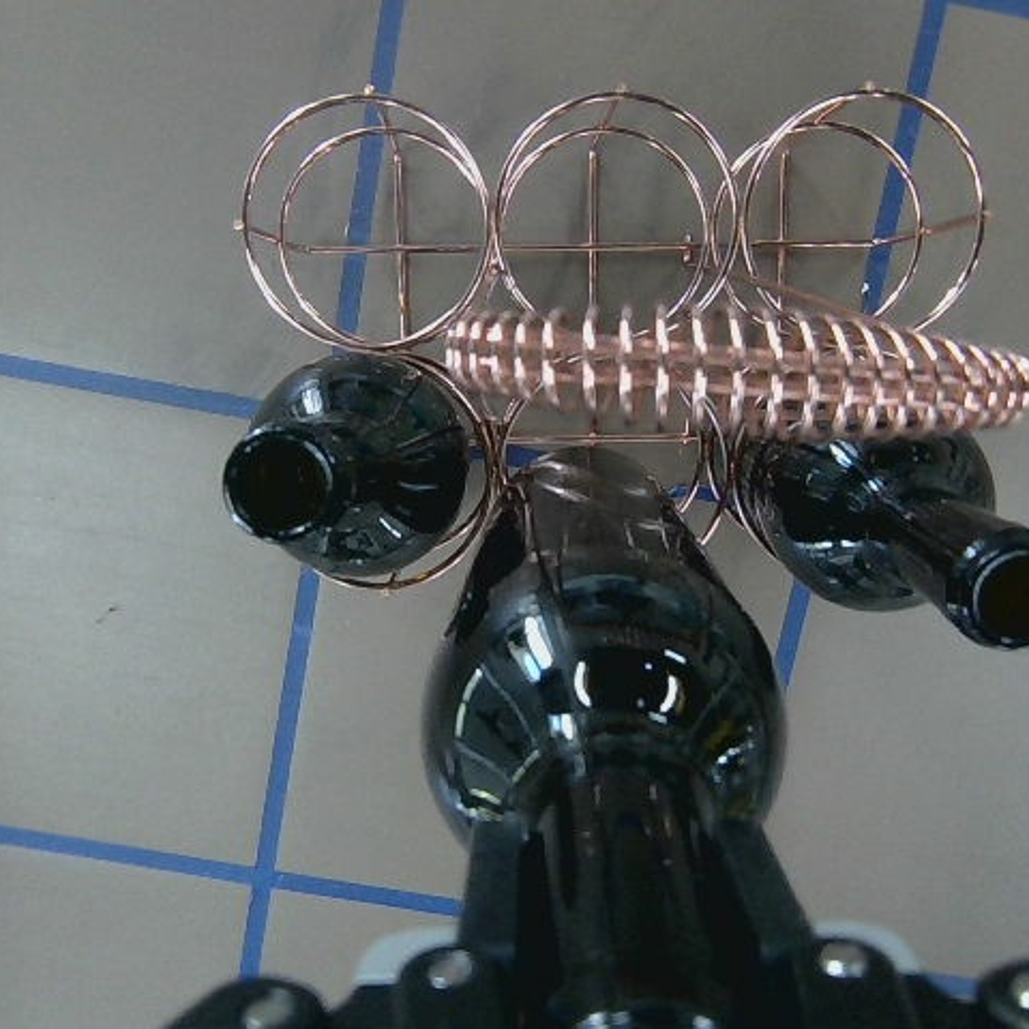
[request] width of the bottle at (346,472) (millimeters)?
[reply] 70 millimeters
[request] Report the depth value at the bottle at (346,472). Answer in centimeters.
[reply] 22 centimeters
